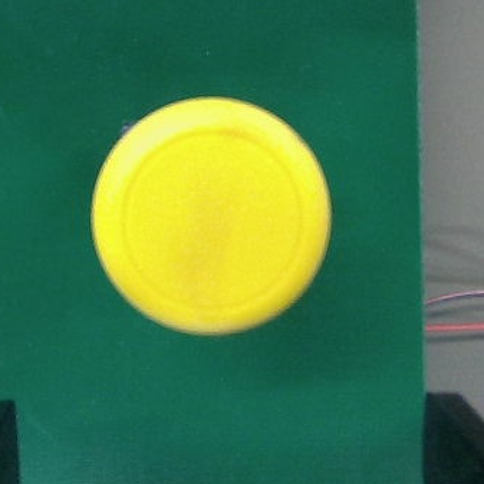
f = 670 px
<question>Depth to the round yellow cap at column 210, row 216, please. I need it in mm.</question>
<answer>142</answer>
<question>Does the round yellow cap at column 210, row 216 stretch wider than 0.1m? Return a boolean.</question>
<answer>false</answer>
